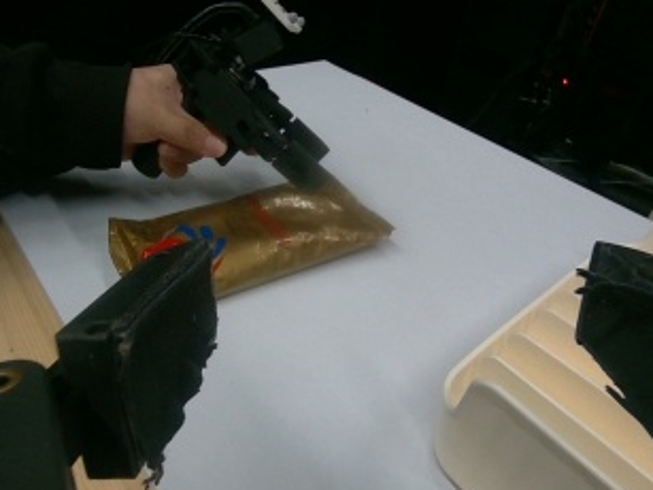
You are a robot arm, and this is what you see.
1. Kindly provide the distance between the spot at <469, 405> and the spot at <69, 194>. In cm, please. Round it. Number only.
36
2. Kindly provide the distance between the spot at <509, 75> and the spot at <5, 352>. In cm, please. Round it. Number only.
160
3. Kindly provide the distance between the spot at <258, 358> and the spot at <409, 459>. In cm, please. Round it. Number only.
10
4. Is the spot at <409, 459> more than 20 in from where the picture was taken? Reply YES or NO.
NO
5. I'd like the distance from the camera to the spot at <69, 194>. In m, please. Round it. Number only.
0.40
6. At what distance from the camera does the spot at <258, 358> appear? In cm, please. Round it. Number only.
28
